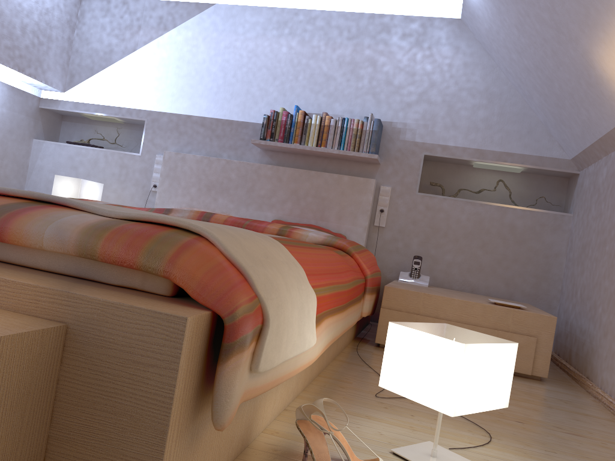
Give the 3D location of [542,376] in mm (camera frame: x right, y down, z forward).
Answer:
(1161, 722, 2629)

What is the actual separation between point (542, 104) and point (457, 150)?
609 millimetres

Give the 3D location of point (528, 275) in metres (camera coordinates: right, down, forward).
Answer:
(1.47, 0.30, 3.54)

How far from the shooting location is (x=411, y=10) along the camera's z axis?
3.82 m

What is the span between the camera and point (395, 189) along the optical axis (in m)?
3.78

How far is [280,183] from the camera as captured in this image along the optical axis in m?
3.87

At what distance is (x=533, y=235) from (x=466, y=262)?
1.53ft

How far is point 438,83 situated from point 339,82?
71cm

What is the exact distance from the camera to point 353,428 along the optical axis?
1.50 metres

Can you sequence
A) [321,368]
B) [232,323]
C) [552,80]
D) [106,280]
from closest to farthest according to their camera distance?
1. [232,323]
2. [106,280]
3. [321,368]
4. [552,80]

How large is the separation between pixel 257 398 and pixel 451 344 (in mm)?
477

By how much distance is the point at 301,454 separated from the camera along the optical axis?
49.9 inches

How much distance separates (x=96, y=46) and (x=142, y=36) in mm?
420

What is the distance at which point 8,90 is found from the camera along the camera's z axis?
417cm

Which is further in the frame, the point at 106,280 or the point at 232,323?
the point at 106,280

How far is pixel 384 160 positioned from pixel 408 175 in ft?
0.65

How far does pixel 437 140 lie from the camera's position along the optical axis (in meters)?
3.73

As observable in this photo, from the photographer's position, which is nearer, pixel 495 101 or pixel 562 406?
pixel 562 406

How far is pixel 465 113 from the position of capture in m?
3.69

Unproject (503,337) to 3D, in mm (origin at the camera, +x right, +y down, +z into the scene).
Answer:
(983, 537, 2670)

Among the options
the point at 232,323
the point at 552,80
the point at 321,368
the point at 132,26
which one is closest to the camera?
the point at 232,323

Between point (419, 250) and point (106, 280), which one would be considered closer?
point (106, 280)

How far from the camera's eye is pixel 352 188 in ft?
12.3
